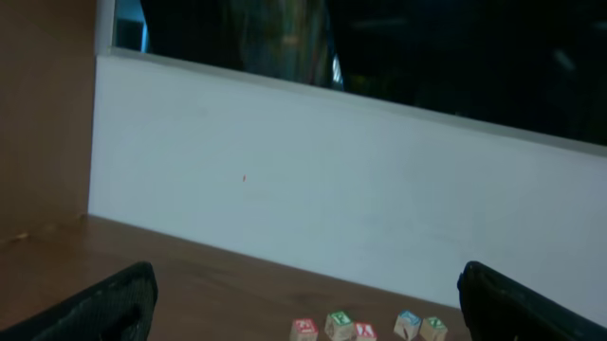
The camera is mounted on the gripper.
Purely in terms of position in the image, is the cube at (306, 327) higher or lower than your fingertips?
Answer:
Lower.
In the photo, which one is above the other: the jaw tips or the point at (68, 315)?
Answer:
The jaw tips.
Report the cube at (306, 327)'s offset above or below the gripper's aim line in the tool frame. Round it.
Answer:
Down: 33 cm.
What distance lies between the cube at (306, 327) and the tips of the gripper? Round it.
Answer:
About 40 cm.
